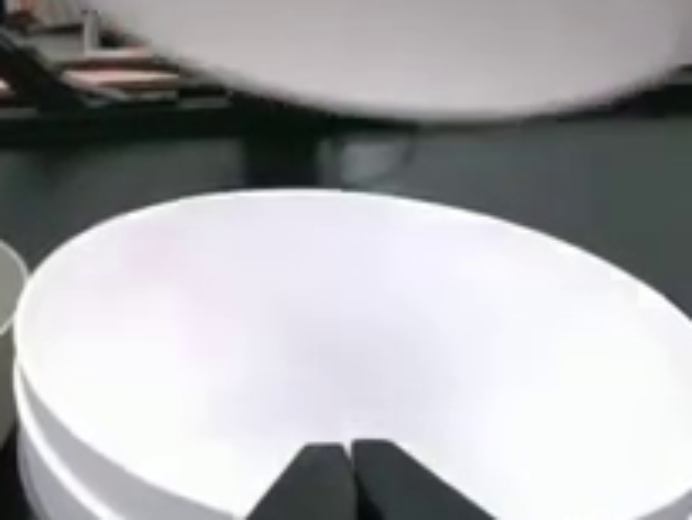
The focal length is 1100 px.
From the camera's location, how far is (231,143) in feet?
2.264

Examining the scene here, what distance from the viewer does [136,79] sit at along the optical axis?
2.566 feet

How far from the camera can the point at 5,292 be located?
393 millimetres

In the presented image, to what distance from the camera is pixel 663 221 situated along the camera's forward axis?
0.557 m

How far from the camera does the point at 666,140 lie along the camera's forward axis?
666mm

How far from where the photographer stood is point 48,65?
0.710 meters

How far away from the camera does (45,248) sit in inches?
21.63

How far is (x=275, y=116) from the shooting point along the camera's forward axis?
0.712m
